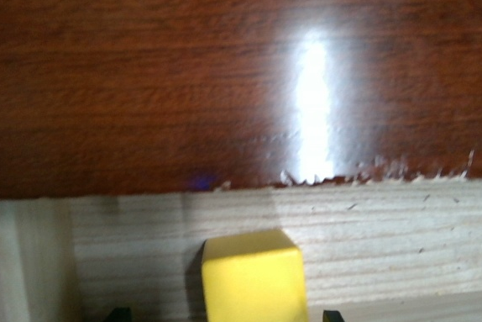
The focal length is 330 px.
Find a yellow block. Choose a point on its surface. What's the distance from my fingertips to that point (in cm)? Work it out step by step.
Where the fingertips would meet: at (230, 318), depth ≈ 16.4 cm
Yellow block: at (254, 282), depth ≈ 15.7 cm
Ahead = object depth − fingertip depth = 15.7 − 16.4 = -0.7 cm
Right of the fingertips ≈ 1.2 cm
Down from the fingertips ≈ -2.0 cm
Distance = √(ahead² + right² + down²) = √((-0.7)² + 1.2² + (-2.0)²) = 2.4 cm
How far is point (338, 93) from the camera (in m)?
0.111
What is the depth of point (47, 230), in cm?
16.6
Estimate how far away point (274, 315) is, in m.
0.159
